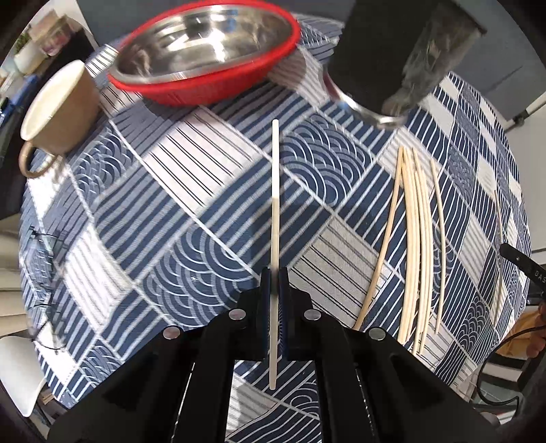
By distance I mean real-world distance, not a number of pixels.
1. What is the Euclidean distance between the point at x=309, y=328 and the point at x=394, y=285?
126mm
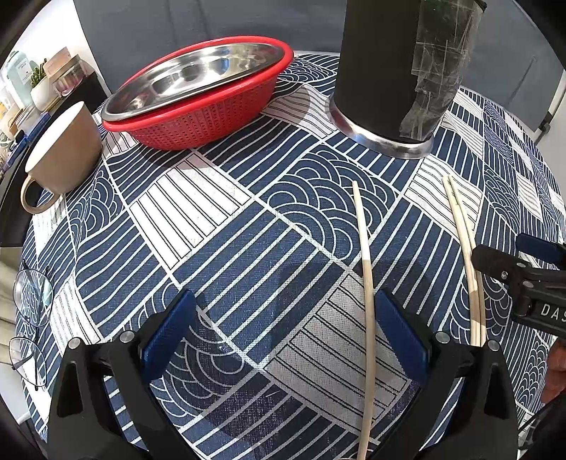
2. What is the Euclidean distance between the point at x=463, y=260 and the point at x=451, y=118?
219mm
